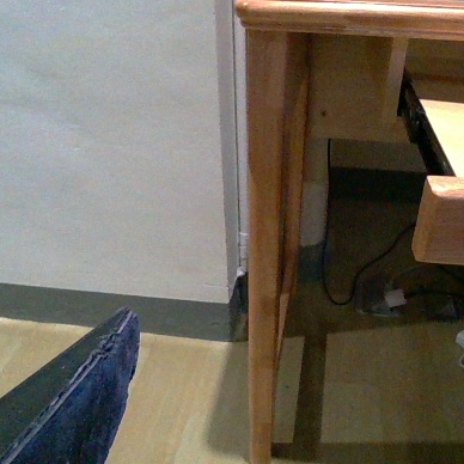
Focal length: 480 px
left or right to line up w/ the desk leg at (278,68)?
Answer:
left
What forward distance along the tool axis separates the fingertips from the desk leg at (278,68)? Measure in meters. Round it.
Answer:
0.38
